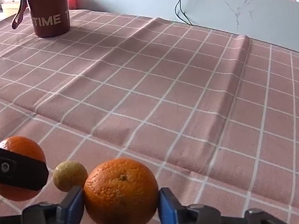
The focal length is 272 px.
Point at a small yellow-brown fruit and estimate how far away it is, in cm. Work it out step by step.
Position in the image: (70, 175)
Edges: (52, 181), (86, 169)
Size in pixels = sqrt((86 - 52)^2 + (181 - 169)^2) = 36 px
Real size ≈ 2.8 cm
Depth = focal length * real size / size in pixels = 272 * 2.8 / 36 = 21.2 cm
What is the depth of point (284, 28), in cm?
126.9
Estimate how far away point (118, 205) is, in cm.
12.0
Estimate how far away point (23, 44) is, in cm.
44.2
